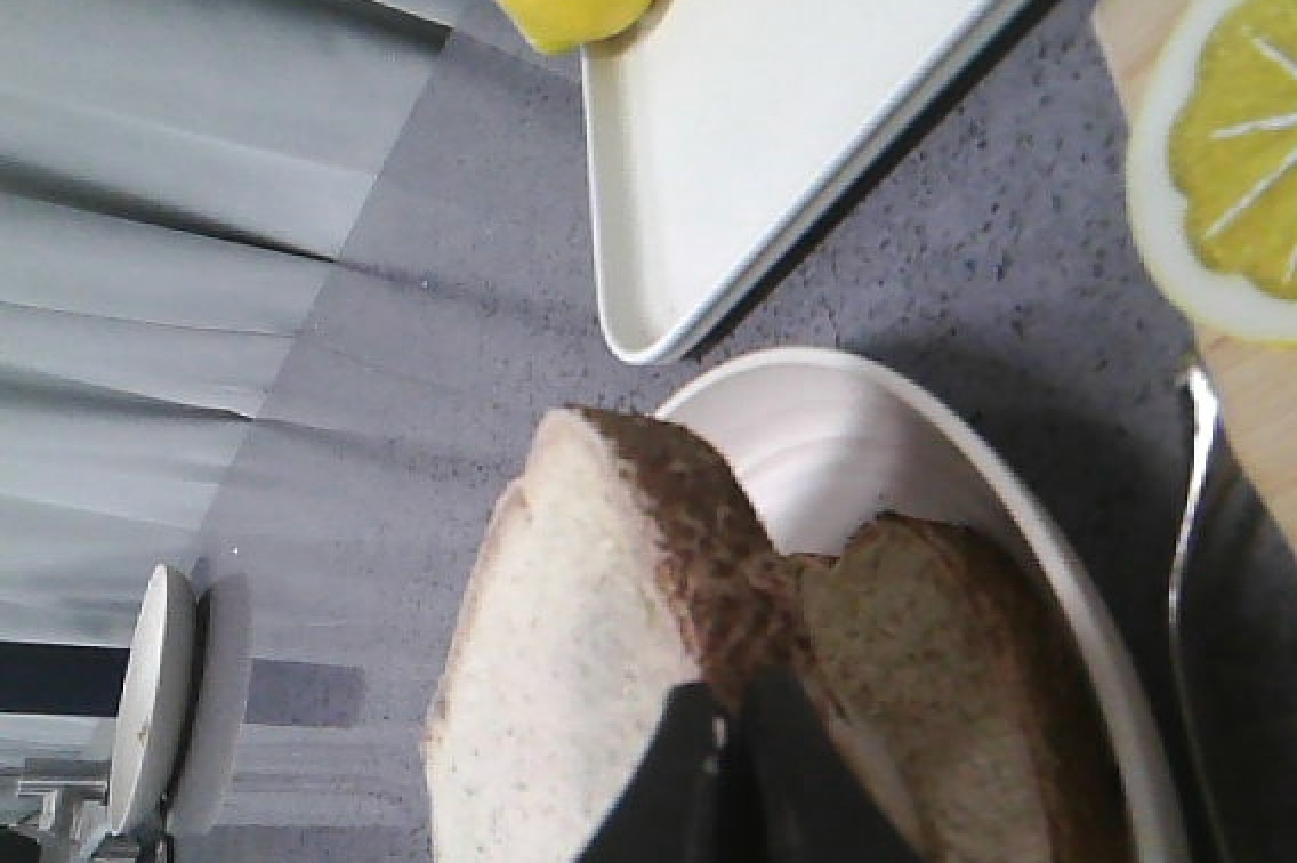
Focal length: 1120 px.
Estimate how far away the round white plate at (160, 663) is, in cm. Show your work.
Actual size ≈ 20.6 cm
Edge pixels: (127, 832), (179, 573)
Size in the image = √((179 − 127)² + (832 − 573)²) = 264 px
Depth = focal length × actual size ÷ size in the image = 1120 × 20.6 ÷ 264 = 87.4 cm
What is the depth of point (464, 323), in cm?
47.6
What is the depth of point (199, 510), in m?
1.01
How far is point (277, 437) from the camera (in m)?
0.80
